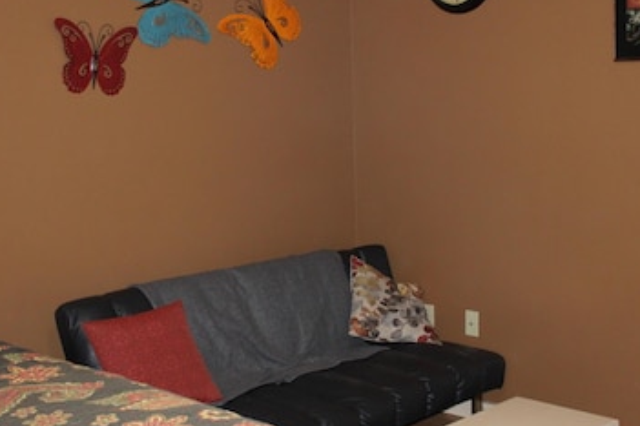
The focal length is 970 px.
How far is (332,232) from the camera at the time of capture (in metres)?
4.73

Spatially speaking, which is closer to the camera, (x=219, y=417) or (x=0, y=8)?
(x=219, y=417)

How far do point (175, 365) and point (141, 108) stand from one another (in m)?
1.08

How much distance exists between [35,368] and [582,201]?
90.1 inches

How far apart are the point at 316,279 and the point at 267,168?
57cm

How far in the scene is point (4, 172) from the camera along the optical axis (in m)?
3.53

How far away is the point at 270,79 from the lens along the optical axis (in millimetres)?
4400

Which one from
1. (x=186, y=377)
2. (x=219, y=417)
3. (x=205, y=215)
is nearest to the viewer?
(x=219, y=417)

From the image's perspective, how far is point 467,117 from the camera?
4322 mm

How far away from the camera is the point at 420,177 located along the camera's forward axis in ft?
14.9

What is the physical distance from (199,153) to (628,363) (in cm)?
199

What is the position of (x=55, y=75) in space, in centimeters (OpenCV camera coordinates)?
(-97, -51, 365)

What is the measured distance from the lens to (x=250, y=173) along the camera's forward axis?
4349mm

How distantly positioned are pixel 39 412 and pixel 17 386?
9.2 inches

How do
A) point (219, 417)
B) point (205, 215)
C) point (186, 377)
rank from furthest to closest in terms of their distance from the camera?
point (205, 215) → point (186, 377) → point (219, 417)

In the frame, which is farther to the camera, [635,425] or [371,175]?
[371,175]

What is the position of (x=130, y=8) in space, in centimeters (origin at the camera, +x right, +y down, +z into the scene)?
(-74, -80, 384)

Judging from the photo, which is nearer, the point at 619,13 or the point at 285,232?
the point at 619,13

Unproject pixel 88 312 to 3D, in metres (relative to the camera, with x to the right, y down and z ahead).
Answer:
(-0.81, 0.35, 3.48)

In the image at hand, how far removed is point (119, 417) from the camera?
2.27 m

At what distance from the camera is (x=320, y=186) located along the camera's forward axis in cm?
465

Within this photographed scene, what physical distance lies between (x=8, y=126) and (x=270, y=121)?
1257mm

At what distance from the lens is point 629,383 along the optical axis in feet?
12.8
